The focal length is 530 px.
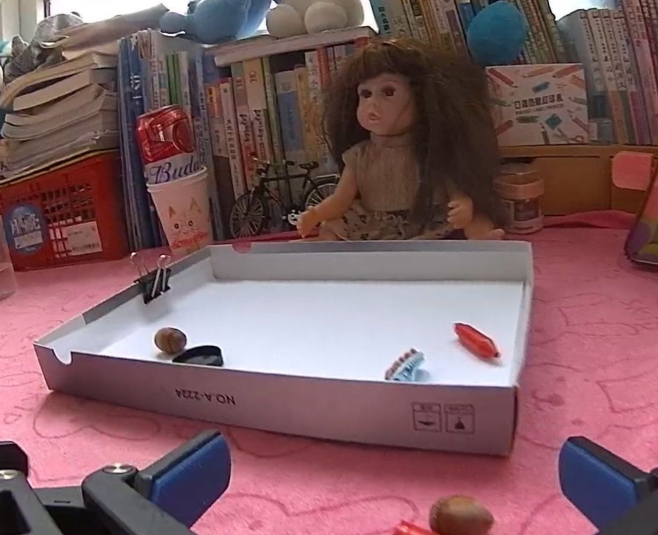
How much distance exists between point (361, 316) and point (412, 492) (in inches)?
7.43

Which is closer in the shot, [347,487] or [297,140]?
[347,487]

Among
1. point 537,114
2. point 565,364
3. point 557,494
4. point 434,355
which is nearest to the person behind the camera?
point 557,494

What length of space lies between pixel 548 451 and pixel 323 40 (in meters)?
0.561

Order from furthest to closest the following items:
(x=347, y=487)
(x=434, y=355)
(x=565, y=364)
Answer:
(x=434, y=355) > (x=565, y=364) > (x=347, y=487)

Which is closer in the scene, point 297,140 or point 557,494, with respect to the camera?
point 557,494

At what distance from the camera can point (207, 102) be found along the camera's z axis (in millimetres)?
667

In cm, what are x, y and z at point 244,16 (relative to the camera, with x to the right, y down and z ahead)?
(-12.7, -35.2, 67.7)

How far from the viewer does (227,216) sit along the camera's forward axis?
27.44 inches

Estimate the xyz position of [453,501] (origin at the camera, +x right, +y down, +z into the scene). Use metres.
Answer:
(0.043, 0.082, 0.169)

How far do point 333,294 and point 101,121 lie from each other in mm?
440

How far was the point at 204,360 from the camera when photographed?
1.064 ft

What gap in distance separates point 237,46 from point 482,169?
36.1cm

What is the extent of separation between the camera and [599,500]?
0.093 metres

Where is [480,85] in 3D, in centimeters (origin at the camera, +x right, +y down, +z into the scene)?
(15.3, -19.3, 51.3)

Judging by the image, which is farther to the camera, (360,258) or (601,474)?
(360,258)

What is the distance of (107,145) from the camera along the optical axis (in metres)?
0.668

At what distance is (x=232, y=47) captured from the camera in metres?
0.644

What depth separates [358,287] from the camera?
1.436 ft

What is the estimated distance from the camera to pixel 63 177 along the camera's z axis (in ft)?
2.236

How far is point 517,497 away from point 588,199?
47.3 cm

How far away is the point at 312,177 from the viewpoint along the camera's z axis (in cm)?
66.4

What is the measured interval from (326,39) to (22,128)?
45.7cm
